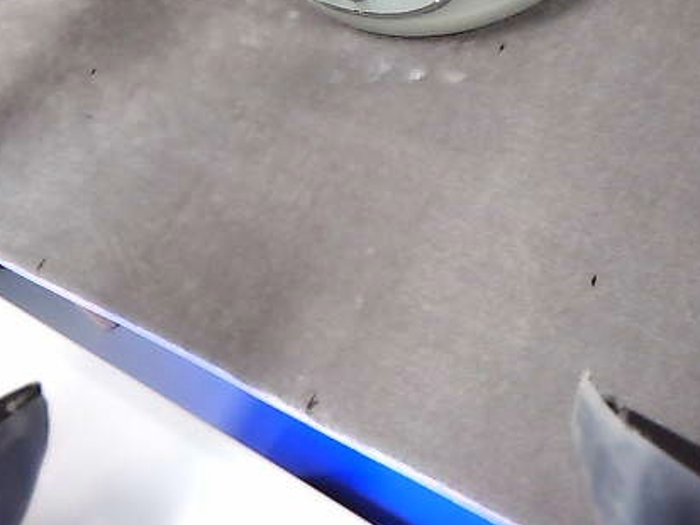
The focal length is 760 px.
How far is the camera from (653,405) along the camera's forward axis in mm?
368

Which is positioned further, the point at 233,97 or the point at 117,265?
the point at 233,97

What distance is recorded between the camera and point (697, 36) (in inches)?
17.33

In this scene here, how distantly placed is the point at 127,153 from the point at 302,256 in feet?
0.520

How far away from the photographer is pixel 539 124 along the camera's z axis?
0.445 meters

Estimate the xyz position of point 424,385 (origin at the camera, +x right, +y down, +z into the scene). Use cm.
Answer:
(3.9, 6.4, 40.0)

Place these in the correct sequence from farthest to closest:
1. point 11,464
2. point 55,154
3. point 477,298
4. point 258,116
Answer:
1. point 55,154
2. point 258,116
3. point 477,298
4. point 11,464

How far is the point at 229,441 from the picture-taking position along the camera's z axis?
41.4 cm

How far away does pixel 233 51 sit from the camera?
532 mm

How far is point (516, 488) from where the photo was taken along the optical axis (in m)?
0.368

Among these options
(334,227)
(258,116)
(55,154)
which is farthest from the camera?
(55,154)

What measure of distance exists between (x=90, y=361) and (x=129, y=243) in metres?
0.080

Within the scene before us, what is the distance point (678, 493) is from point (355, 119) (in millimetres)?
398

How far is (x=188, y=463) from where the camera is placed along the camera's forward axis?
414 mm

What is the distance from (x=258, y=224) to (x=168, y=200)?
6.9cm

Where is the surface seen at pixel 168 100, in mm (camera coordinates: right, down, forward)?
(-127, -113, 529)

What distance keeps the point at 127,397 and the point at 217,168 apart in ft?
0.510

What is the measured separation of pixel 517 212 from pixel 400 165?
77 mm

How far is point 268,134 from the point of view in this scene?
49.5cm

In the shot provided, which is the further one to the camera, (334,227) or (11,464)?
(334,227)

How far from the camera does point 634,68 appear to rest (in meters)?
0.443

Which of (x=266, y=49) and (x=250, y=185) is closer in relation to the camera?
(x=250, y=185)

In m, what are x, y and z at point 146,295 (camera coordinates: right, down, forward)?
(-0.125, 0.020, 0.468)
